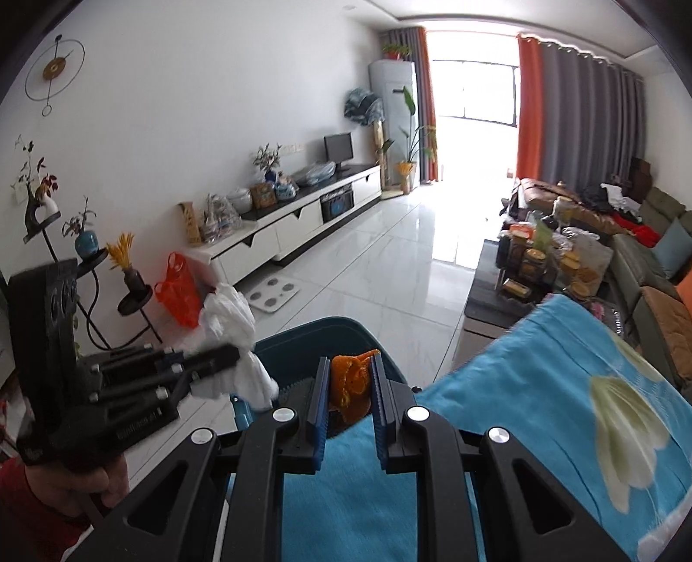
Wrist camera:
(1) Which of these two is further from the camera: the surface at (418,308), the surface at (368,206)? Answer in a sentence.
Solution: The surface at (368,206) lies farther out.
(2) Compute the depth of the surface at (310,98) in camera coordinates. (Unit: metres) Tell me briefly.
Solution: 2.08 meters from the camera.
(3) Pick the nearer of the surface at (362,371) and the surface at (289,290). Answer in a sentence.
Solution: I'd say the surface at (362,371).
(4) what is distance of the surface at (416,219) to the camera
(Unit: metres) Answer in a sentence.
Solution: The depth is 2.47 meters.
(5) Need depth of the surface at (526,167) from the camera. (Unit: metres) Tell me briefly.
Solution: Maybe 2.62 meters.
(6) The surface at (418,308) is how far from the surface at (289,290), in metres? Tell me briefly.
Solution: 0.80 meters
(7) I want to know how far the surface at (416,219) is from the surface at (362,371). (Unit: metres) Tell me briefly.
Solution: Close to 2.53 meters.
